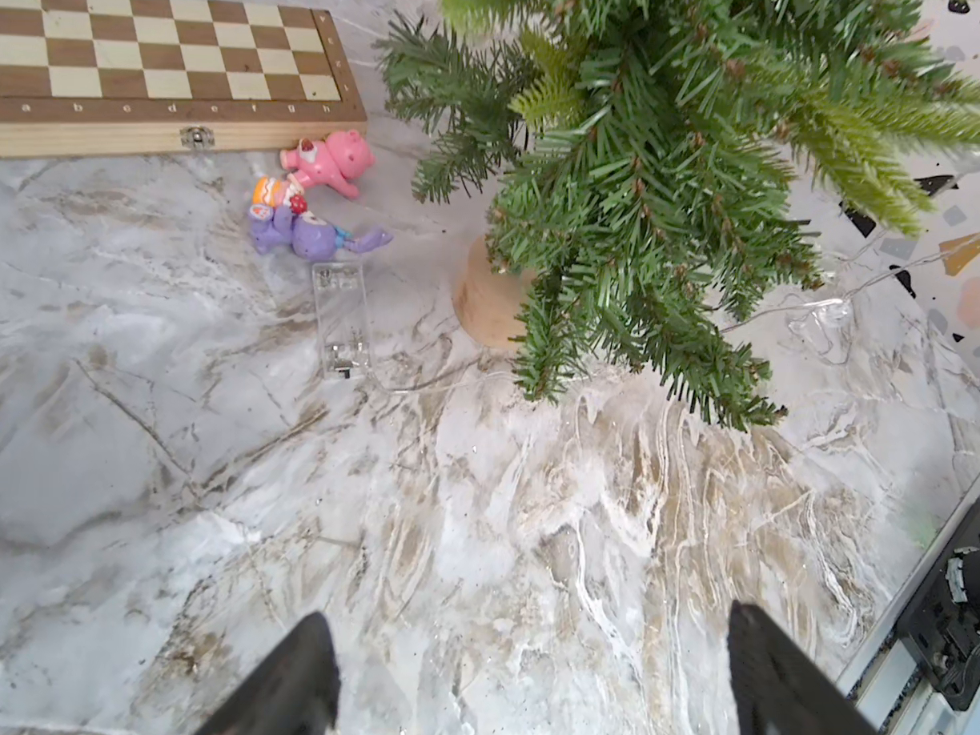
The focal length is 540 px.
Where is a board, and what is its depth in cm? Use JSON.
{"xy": [84, 69], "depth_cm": 35.6}
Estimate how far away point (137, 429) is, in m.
0.30
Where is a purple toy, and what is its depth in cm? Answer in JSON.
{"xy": [314, 239], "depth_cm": 36.8}
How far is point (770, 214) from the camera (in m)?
0.22
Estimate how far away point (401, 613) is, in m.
0.31
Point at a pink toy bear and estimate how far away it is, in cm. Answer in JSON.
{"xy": [324, 162], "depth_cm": 40.6}
